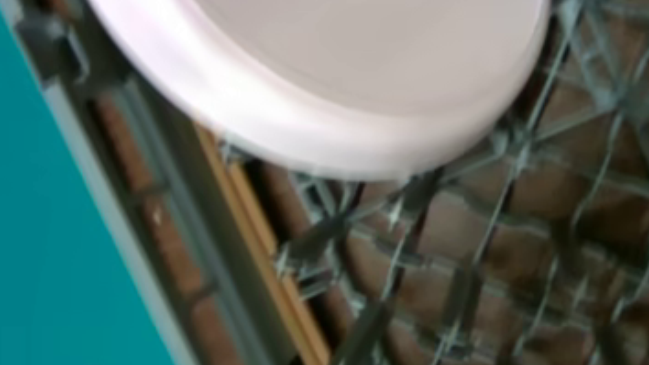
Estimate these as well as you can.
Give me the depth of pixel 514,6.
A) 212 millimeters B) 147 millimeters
A) 212 millimeters
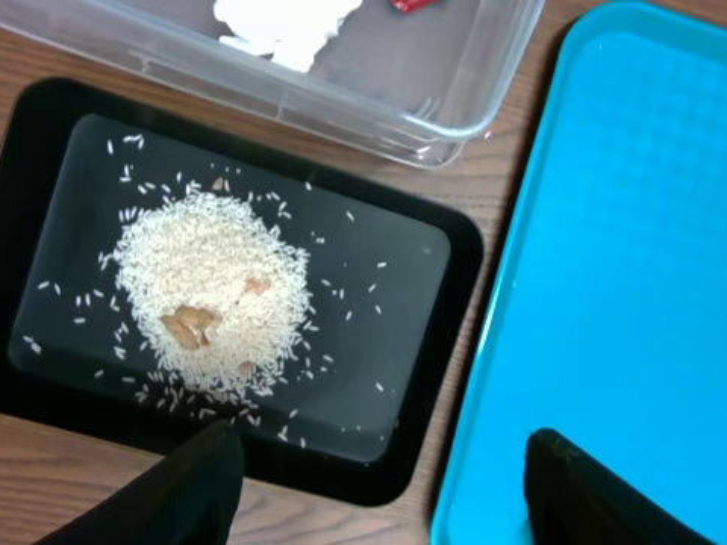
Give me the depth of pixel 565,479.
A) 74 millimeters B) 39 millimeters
A) 74 millimeters
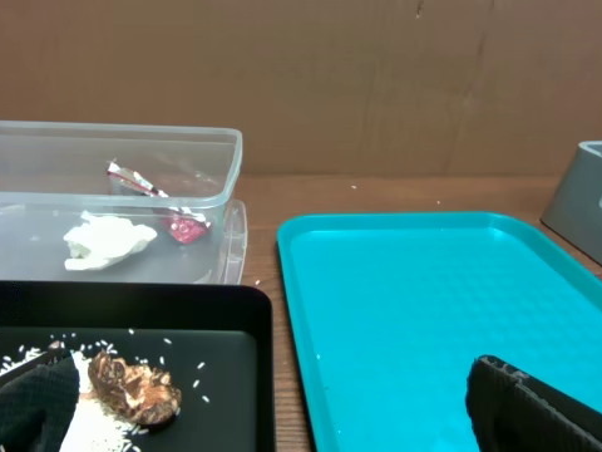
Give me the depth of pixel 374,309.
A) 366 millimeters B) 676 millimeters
A) 366 millimeters
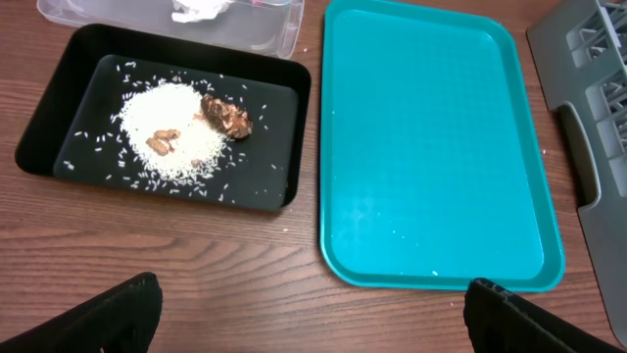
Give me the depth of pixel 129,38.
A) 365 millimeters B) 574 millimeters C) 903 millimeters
A) 365 millimeters
